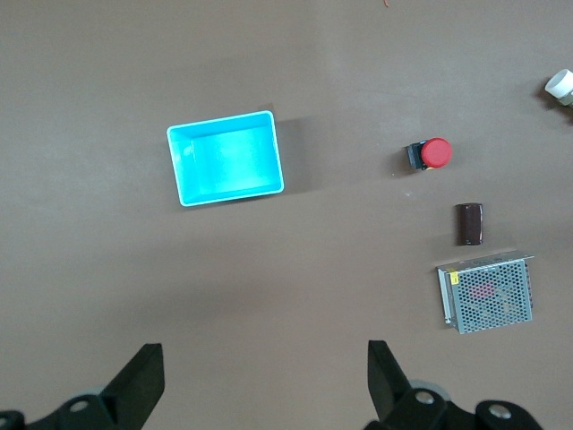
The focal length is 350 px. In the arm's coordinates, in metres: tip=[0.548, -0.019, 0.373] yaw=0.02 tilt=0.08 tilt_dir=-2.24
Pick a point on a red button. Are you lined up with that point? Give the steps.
Red button: pixel (430, 155)
Spot straight below the gripper: (295, 222)
Offset right in the picture ≈ 0.179 m
Offset up in the picture ≈ 0.097 m
Picture right, in the arm's axes = (cos(yaw), sin(yaw)) = (cos(0.02), sin(0.02)) = (1.000, 0.020)
Picture up, in the arm's axes = (-sin(yaw), cos(yaw)) = (-0.020, 1.000)
Move = offset right * picture right + offset up * picture up = 0.179 * (1.000, 0.020) + 0.097 * (-0.020, 1.000) = (0.177, 0.101) m
New position = tip + move = (0.548, -0.019) + (0.177, 0.101) = (0.725, 0.082) m
Length of the move = sqrt(0.177^2 + 0.101^2) = 0.204 m
Lined up (within 0.02 m)? 0.204 >= 0.02, so no
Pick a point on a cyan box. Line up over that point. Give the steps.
Cyan box: pixel (226, 159)
Spot straight below the gripper: (295, 222)
Offset right in the picture ≈ -0.105 m
Offset up in the picture ≈ 0.099 m
Picture right, in the arm's axes = (cos(yaw), sin(yaw)) = (cos(0.02), sin(0.02)) = (1.000, 0.020)
Picture up, in the arm's axes = (-sin(yaw), cos(yaw)) = (-0.020, 1.000)
Move = offset right * picture right + offset up * picture up = -0.105 * (1.000, 0.020) + 0.099 * (-0.020, 1.000) = (-0.107, 0.097) m
New position = tip + move = (0.548, -0.019) + (-0.107, 0.097) = (0.441, 0.078) m
Length of the move = sqrt((-0.107)^2 + 0.097^2) = 0.144 m
Already lined up (within 0.02 m)? 0.144 >= 0.02, so no
